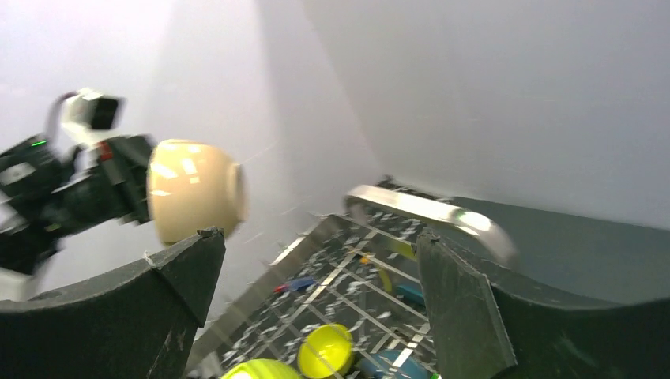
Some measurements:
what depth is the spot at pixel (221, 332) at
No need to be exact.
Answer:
93 cm
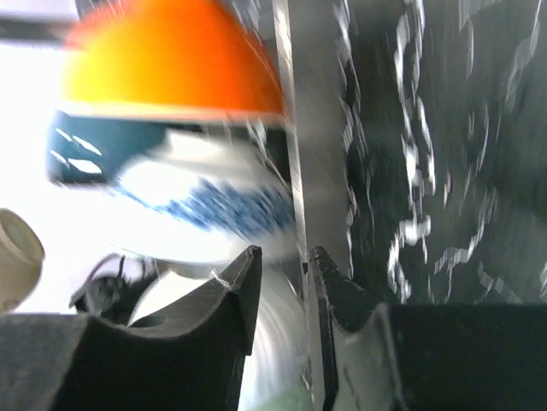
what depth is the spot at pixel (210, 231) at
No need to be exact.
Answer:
18 cm
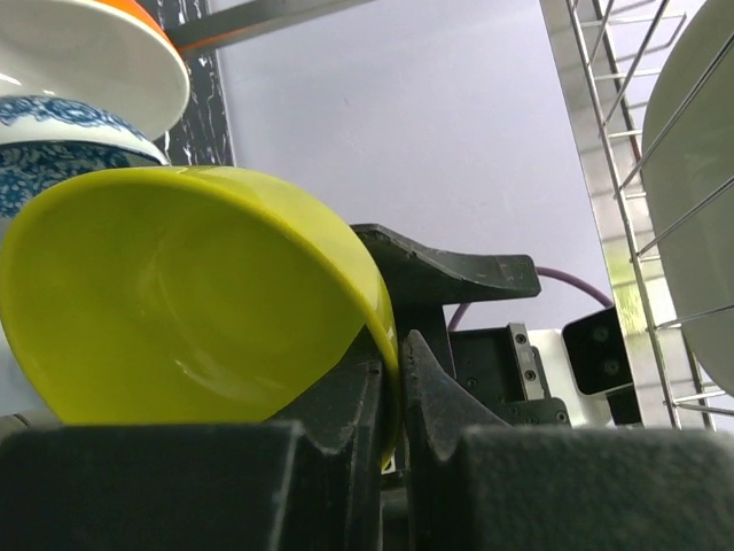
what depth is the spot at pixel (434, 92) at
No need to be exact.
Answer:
68 cm
